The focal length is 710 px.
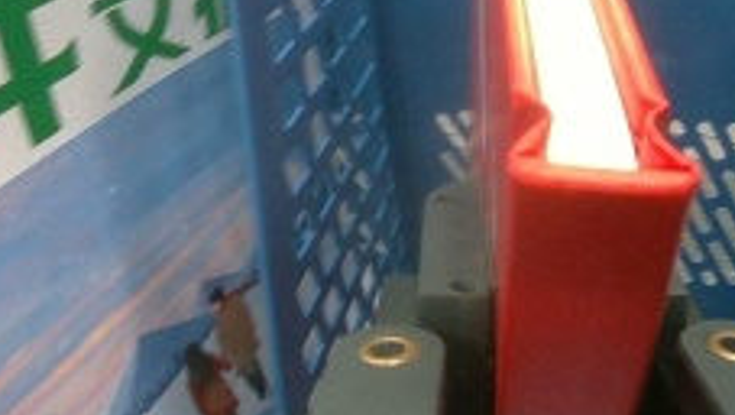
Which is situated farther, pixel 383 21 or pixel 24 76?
pixel 383 21

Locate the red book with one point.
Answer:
[574, 222]

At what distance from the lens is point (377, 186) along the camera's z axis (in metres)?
0.272

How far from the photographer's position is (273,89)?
0.187m

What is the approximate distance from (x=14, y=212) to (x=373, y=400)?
0.508ft

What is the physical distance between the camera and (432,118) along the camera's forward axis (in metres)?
0.286

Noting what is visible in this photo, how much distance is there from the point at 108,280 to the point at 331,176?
0.073m

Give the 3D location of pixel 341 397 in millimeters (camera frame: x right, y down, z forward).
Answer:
(-2, 17, 66)

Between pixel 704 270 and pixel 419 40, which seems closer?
pixel 419 40

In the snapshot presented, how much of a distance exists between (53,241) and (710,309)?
10.51 inches

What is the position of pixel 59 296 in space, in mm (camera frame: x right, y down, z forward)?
(-83, 24, 207)

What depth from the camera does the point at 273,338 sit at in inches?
7.92

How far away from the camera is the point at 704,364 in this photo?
0.066 m

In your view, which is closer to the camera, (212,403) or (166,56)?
(166,56)

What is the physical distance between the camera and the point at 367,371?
7.0 centimetres

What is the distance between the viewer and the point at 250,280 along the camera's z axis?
27.7cm

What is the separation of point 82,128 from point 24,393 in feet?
0.239

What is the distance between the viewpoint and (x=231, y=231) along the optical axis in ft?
0.862
